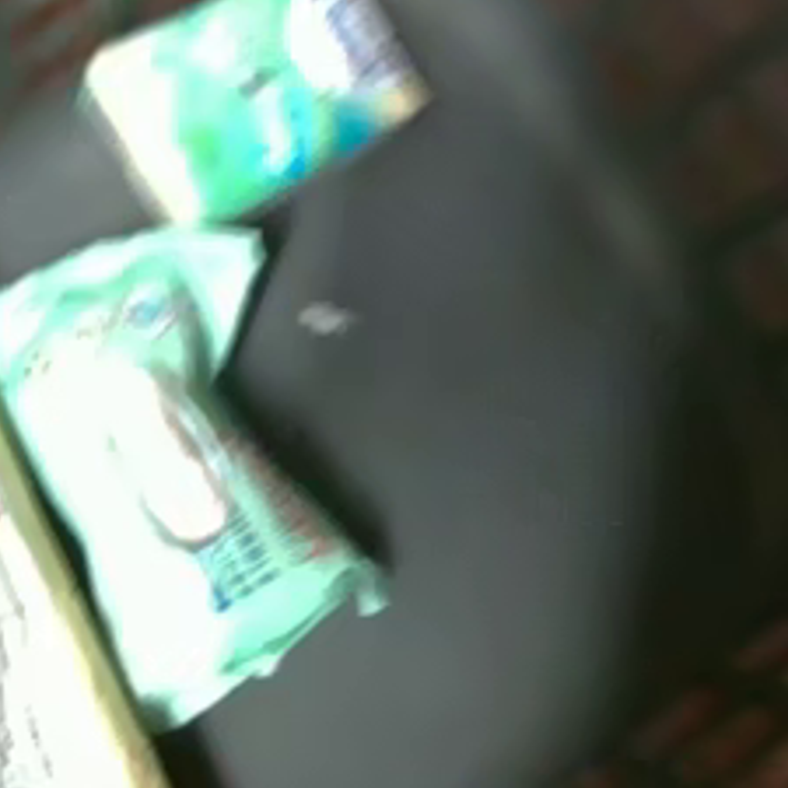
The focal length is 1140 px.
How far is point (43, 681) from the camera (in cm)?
26.8
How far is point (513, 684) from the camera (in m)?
0.318
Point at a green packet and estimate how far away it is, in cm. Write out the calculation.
Position in the image: (222, 565)
Endpoints: (100, 247), (272, 665)
Size in the image = √((272 - 100)² + (665 - 247)²) = 452 px
Real size ≈ 11.4 cm
Distance from the camera = focal length × real size / size in the image = 1140 × 11.4 / 452 = 28.8 cm
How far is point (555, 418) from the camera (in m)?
0.325
